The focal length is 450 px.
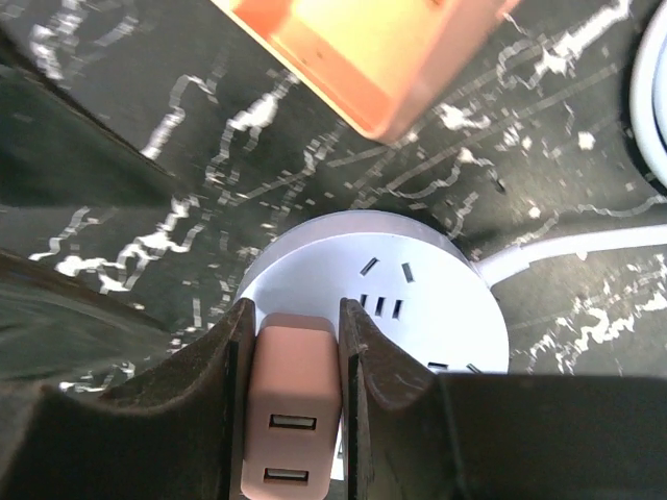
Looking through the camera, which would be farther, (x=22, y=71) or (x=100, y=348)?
(x=22, y=71)

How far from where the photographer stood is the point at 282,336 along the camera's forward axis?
5.43 inches

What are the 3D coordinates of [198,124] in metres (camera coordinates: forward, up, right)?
(0.245, 0.069, -0.074)

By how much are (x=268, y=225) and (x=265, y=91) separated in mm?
69

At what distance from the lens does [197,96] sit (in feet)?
0.797

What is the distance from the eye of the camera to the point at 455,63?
192 mm

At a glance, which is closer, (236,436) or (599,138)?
(236,436)

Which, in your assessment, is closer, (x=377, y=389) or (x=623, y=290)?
(x=377, y=389)

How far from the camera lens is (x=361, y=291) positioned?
0.512ft

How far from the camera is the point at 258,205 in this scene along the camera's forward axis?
9.54 inches

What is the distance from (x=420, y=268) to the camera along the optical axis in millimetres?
153

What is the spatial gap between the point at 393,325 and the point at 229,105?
0.150 m

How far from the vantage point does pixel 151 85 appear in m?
0.250

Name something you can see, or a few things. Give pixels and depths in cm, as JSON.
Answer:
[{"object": "socket", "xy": [422, 301], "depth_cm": 15.6}, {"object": "pink plug", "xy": [294, 407], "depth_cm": 11.9}]

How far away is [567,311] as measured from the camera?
8.15 inches

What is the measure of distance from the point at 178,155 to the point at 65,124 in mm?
78

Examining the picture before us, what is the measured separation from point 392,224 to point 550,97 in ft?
0.329

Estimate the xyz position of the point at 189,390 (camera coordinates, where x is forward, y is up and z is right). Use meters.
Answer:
(0.077, -0.024, -0.025)
